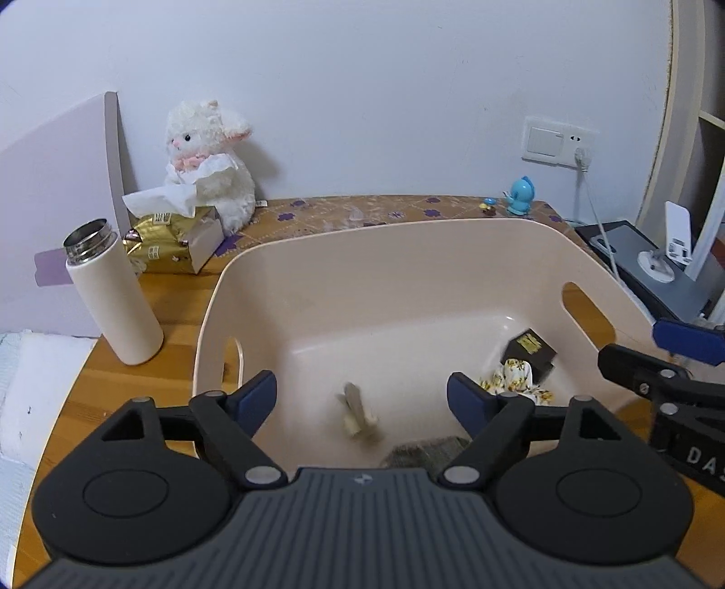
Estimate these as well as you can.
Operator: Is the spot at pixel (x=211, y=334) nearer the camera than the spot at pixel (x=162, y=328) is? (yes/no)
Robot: yes
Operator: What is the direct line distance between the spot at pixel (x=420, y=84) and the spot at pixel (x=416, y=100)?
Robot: 3.0cm
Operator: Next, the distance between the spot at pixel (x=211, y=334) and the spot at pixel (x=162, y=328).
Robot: 21.5cm
